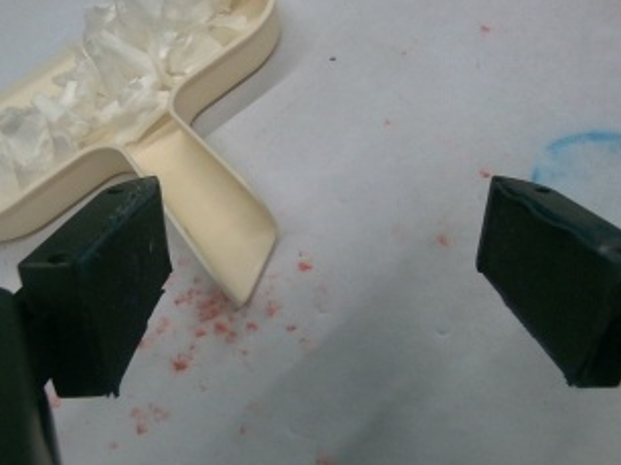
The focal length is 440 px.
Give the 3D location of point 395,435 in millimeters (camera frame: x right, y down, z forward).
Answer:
(23, 55, 120)

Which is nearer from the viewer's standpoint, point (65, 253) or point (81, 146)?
point (65, 253)

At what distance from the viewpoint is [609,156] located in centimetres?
14.6

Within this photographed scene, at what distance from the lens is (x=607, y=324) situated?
7.4cm

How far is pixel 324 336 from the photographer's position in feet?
0.446

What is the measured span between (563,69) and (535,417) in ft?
0.414

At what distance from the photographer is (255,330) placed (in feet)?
0.462

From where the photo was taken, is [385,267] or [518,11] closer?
[385,267]

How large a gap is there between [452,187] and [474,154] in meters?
0.016

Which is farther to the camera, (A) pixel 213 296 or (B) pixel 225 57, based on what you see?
(B) pixel 225 57

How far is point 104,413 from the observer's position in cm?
13.7

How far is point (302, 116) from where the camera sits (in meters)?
0.179

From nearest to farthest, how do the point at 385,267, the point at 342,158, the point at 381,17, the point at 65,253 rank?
the point at 65,253
the point at 385,267
the point at 342,158
the point at 381,17

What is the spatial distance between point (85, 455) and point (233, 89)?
15.0cm

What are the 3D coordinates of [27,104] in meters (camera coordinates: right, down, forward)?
(-0.143, -0.065, 0.217)

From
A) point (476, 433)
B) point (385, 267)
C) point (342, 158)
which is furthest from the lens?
point (342, 158)

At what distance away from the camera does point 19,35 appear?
0.249 meters

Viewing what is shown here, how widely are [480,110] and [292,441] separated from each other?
0.432ft

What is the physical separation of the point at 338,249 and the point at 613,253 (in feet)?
0.284

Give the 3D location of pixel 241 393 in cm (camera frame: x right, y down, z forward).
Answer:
(-2.1, 4.9, 13.2)

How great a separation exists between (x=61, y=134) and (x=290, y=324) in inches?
4.54

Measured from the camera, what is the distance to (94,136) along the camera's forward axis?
18.1 centimetres

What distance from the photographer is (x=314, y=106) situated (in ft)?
0.593
